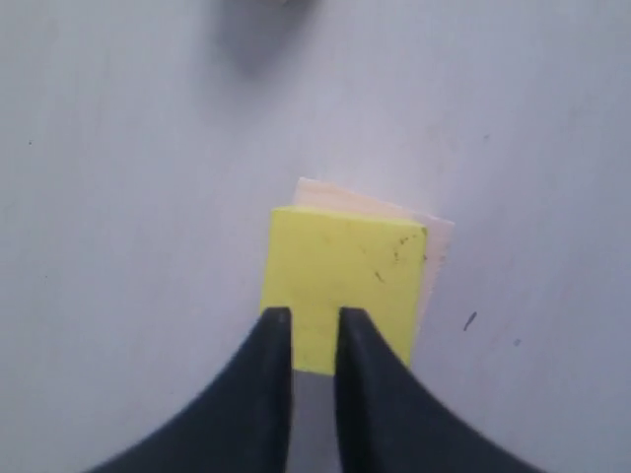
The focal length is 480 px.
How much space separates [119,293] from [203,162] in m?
0.107

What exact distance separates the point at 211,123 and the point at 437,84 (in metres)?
0.148

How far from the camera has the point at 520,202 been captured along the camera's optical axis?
306 millimetres

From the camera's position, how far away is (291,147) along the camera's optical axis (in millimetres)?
319

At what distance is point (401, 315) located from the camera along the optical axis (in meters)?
0.179

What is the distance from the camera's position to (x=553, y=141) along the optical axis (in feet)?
0.993

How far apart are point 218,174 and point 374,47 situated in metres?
0.130

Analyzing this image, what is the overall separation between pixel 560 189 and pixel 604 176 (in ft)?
0.088

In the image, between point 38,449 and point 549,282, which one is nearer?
point 549,282

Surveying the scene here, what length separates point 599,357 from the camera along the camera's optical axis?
30.6 cm

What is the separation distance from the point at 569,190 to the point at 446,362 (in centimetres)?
13.2

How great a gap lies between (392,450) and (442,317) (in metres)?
0.264

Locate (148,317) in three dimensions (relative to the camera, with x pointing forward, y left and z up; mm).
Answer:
(333, 113, -70)

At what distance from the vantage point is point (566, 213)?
0.997 feet

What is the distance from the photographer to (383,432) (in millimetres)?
68

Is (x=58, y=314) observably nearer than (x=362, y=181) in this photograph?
No

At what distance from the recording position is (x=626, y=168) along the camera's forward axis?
0.299 metres

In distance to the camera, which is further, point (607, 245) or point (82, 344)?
point (82, 344)

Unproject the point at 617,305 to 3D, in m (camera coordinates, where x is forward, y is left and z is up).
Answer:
(0.304, -0.188, -0.056)

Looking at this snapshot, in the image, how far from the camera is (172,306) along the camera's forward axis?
0.331 m

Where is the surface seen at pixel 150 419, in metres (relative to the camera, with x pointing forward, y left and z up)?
(0.336, 0.112, -0.140)
